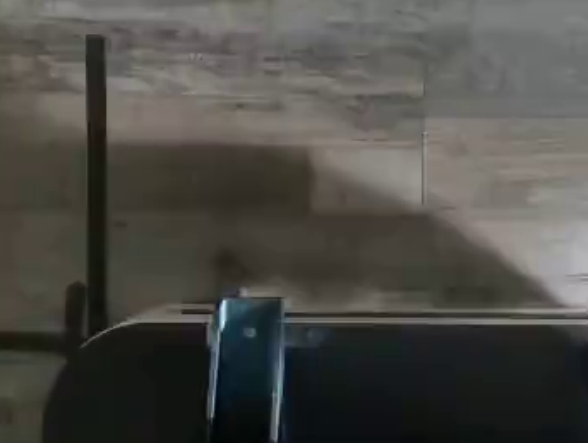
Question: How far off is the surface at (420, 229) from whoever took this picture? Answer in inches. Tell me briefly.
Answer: Looking through the camera, the surface at (420, 229) is about 39.0 inches away.

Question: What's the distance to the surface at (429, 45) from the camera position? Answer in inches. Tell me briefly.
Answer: The range from the camera to the surface at (429, 45) is 38.6 inches.

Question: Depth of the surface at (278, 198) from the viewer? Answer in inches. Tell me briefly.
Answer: Relative to the camera, the surface at (278, 198) sits at a depth of 39.4 inches.

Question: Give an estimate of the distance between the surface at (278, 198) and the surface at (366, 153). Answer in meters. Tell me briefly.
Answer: The distance of the surface at (278, 198) from the surface at (366, 153) is about 0.095 meters.

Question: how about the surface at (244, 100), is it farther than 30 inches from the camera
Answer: Yes

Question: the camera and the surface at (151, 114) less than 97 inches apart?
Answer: Yes

